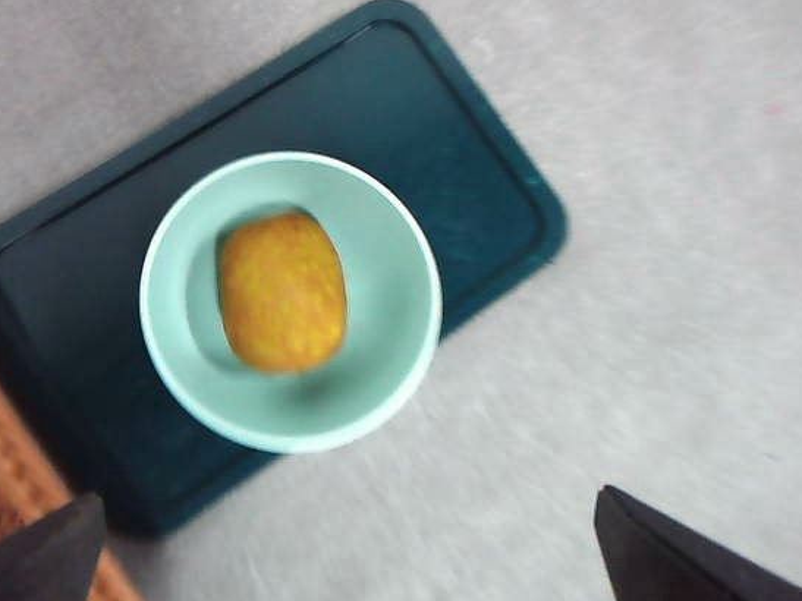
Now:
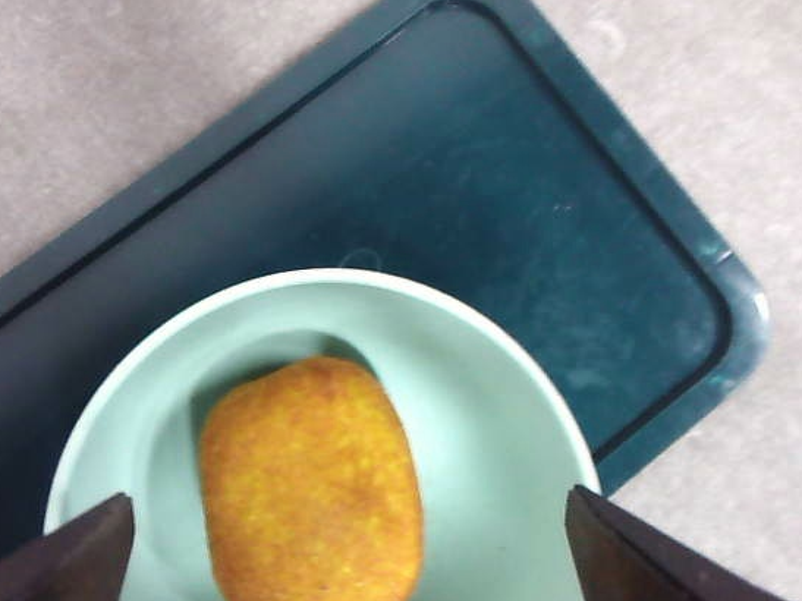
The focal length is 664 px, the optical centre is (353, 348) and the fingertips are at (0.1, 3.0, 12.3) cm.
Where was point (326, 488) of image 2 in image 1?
[292, 275]
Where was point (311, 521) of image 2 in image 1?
[283, 291]
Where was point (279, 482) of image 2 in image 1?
[265, 269]
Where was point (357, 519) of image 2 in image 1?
[308, 295]
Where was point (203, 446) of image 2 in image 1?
[223, 255]
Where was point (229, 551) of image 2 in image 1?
[235, 307]
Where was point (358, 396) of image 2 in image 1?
[313, 232]
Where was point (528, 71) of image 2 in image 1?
[431, 66]
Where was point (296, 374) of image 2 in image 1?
[277, 218]
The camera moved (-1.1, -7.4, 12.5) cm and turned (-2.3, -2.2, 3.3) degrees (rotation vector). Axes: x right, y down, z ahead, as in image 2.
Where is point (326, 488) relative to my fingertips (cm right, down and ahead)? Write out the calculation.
In image 1: (292, 275)
Lens distortion: small
Corrected for the turn = (292, 275) rotated by (2.3, 2.2, -3.3) degrees = (313, 251)
Parallax in y = 251 - 488 = -237 px
Pixels from centre = 251 - 348 = -97 px
Depth = (focal length · move down - pixels from centre · move ahead) / parallax = (664 · (-7.4) - (-97) · 12.5) / (-237) = (-4913.6 - (-1212.5)) / (-237) = -3701.1 / (-237) = 15.6 cm
Right of the camera = (x - centre x) · depth / focal length = (326 - 353) · 15.6 / 664 = -0.6 cm
Down from the camera = (y - centre y) · depth / focal length = (488 - 348) · 15.6 / 664 = 3.3 cm
Offset = (right, down, depth) - fingertips = (-0.6, 3.3, 15.6) - (0.1, 3.0, 12.3) = (-0.7, 0.3, 3.3) cm
Between the fingers? no
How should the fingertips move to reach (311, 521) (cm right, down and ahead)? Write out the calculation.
In image 1: (283, 291)
Lens distortion: small
Corrected for the turn = (283, 291) rotated by (2.3, 2.2, -3.3) degrees = (305, 268)
Parallax in y = 268 - 521 = -253 px
Pixels from centre = 268 - 348 = -80 px
Depth = (focal length · move down - pixels from centre · move ahead) / parallax = (664 · (-7.4) - (-80) · 12.5) / (-253) = (-4913.6 - (-1000)) / (-253) = -3913.6 / (-253) = 15.5 cm
Right of the camera = (x - centre x) · depth / focal length = (311 - 353) · 15.5 / 664 = -1.0 cm
Down from the camera = (y - centre y) · depth / focal length = (521 - 348) · 15.5 / 664 = 4.0 cm
Offset = (right, down, depth) - fingertips = (-1.0, 4.0, 15.5) - (0.1, 3.0, 12.3) = (-1.1, 1.0, 3.2) cm
Between the fingers? no
